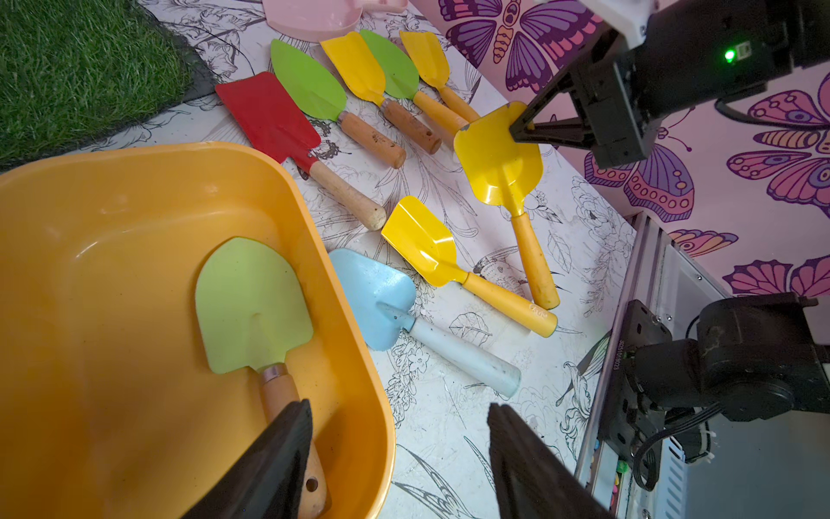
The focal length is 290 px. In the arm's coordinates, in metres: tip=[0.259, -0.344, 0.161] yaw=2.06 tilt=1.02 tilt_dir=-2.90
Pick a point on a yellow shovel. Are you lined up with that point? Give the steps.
Yellow shovel: pixel (499, 163)
Where the gripper would land if it went straight down: (329, 424)
Gap right in the image ≈ 0.120 m
Gap up in the image ≈ 0.199 m
Image right, in the arm's axes = (cos(yaw), sin(yaw)) = (cos(2.06), sin(2.06)) = (-0.470, 0.883)
Image up, in the arm's axes = (-sin(yaw), cos(yaw)) = (-0.883, -0.470)
Move = gap right · image right + gap up · image up = 0.120 · (-0.470, 0.883) + 0.199 · (-0.883, -0.470) = (-0.232, 0.012) m
Target = tip + move = (0.259, -0.344) + (-0.232, 0.012) = (0.027, -0.332) m
Distance to move = √((-0.232)² + 0.012²) = 0.232 m
Lined up (within 0.02 m)? 0.232 ≥ 0.02, so no
